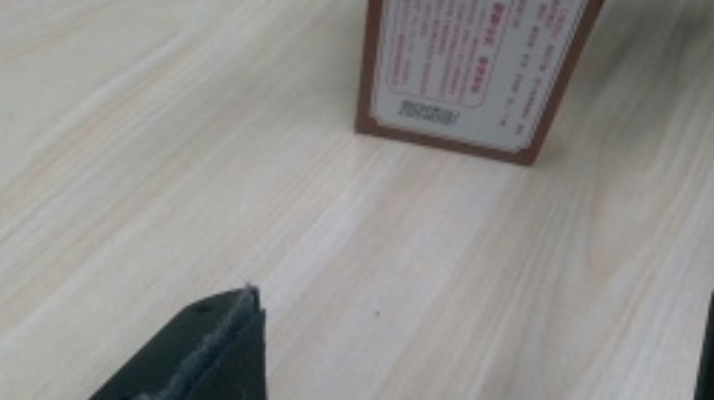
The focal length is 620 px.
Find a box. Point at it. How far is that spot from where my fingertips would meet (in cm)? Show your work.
Where the fingertips would meet: at (481, 330), depth ≈ 11.4 cm
Box: at (481, 18), depth ≈ 16.2 cm
Forward = object depth - fingertip depth = 16.2 - 11.4 = 4.8 cm
Right of the fingertips ≈ 0.4 cm
Down from the fingertips ≈ -7.8 cm
Distance = √(forward² + right² + down²) = √(4.8² + 0.4² + (-7.8)²) = 9.2 cm
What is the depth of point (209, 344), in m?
0.075
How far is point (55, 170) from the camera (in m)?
0.170
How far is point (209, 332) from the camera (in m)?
0.077
